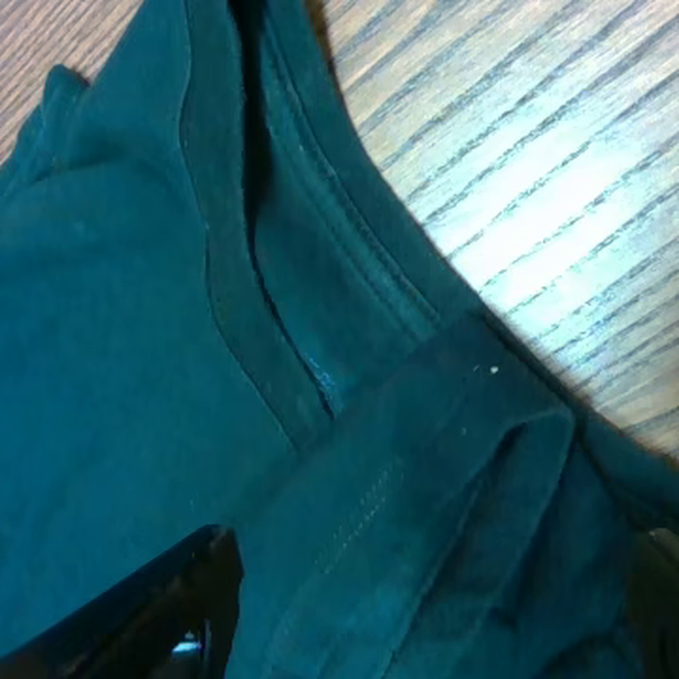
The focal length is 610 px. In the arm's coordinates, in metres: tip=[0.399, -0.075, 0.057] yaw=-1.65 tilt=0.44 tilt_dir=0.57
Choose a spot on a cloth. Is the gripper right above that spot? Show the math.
Cloth: pixel (187, 347)
Spot straight below the gripper: (500, 457)
Error right in the image: about -0.094 m
Error up in the image: about 0.025 m
Image right, in the arm's axes = (cos(yaw), sin(yaw)) = (cos(-1.65), sin(-1.65)) = (-0.079, -0.997)
Image up, in the arm's axes = (-sin(yaw), cos(yaw)) = (0.997, -0.079)
Move = error right * image right + error up * image up = -0.094 * (-0.079, -0.997) + 0.025 * (0.997, -0.079) = (0.032, 0.092) m
Target = tip + move = (0.399, -0.075) + (0.032, 0.092) = (0.431, 0.017) m
Length of the move = sqrt(0.032^2 + 0.092^2) = 0.097 m
Lined up (within 0.02 m)? 0.097 >= 0.02, so no
